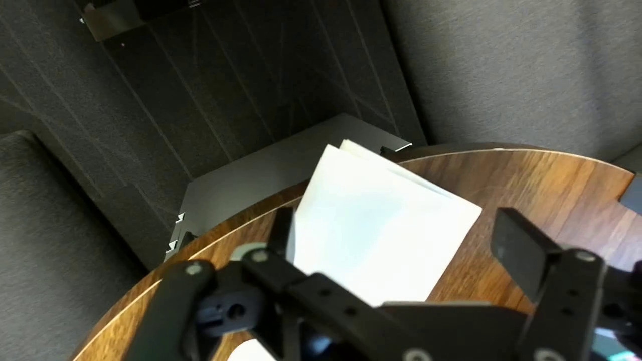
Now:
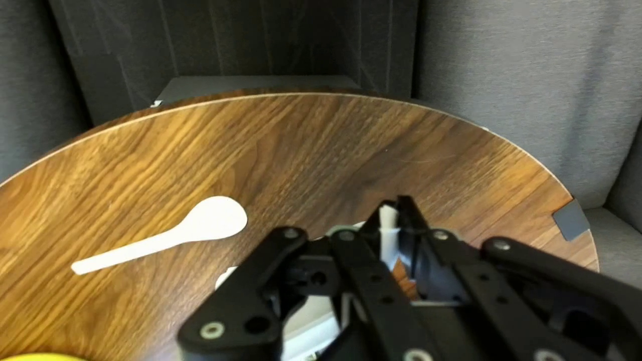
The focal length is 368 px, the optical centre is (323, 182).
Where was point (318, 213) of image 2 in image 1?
hidden
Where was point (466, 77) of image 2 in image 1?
[459, 67]
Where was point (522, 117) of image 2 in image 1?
[534, 79]
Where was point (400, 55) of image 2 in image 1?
[386, 71]
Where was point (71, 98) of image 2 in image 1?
[107, 240]
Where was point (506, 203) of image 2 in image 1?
[560, 211]
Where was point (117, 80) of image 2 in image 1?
[142, 205]
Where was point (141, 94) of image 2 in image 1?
[166, 208]
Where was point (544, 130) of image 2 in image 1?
[563, 82]
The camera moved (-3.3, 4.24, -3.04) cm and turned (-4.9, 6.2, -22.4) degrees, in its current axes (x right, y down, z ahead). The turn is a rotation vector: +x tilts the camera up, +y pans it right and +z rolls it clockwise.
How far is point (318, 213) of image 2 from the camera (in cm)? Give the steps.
In image 1: hidden, so can't triangulate
Estimated depth ≈ 31.4 cm
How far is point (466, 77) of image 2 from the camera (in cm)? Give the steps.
In image 1: (459, 67)
Lens distortion: small
With the camera's turn undone = (459, 67) rotated by (4.9, -6.2, 22.4) degrees = (457, 90)
Shift in y = 90 − 77 = 13 px
Pixels from centre = 90 − 182 = -92 px
Depth = (focal length × move down − pixels from centre × move ahead) ÷ shift = (368 × 4.24 − (-92) × (-3.04)) ÷ 13 = (1560.32 − 279.68) ÷ 13 = 1280.64 ÷ 13 = 98.5 cm
